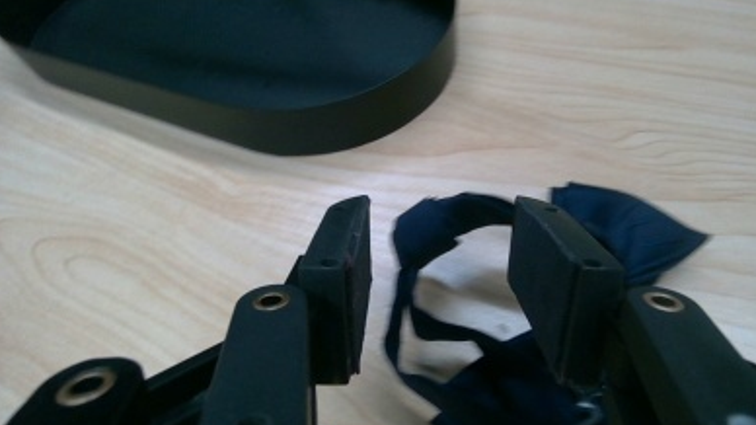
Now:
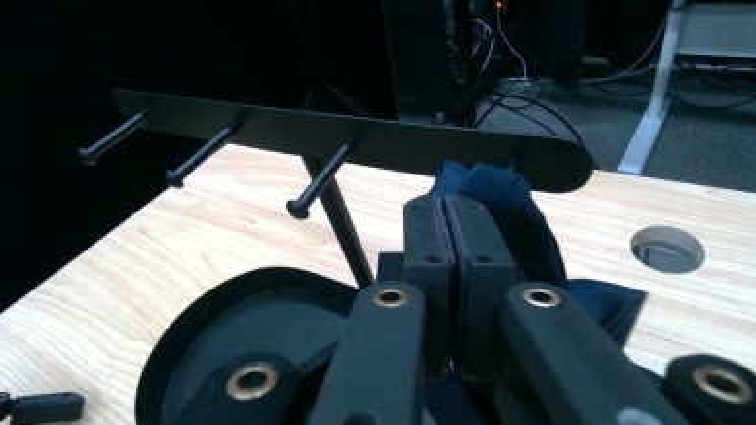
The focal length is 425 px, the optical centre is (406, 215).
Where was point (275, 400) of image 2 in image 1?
on the gripper
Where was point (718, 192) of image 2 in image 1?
out of view
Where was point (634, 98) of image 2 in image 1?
out of view
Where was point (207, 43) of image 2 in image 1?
out of view
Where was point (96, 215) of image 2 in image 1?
out of view
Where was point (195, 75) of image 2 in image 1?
out of view
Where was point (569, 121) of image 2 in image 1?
out of view
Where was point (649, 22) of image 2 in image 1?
out of view
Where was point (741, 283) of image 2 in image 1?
out of view
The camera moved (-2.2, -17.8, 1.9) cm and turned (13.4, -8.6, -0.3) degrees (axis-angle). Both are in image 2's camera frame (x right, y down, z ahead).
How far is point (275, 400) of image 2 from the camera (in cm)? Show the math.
Match in image 1: it moves with the camera, so can't triangulate
Depth by eye ≈ 5.2 cm
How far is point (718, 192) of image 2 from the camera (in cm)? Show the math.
Match in image 1: out of view, so can't triangulate
Depth by eye ≈ 35.6 cm
